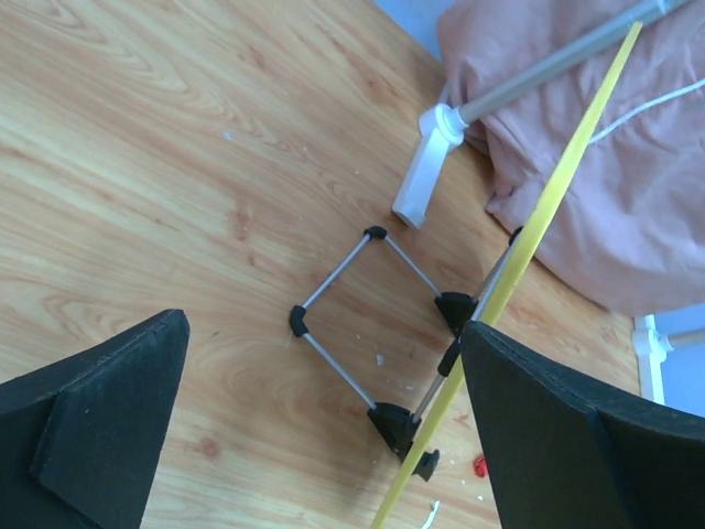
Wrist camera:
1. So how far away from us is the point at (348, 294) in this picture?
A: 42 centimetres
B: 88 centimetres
A
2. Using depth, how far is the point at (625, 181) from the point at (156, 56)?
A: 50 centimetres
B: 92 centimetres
A
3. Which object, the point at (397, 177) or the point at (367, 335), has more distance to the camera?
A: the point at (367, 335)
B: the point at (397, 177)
B
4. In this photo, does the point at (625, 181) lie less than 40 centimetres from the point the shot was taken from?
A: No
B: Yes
A
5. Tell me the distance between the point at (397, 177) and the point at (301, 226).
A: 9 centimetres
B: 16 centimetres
B
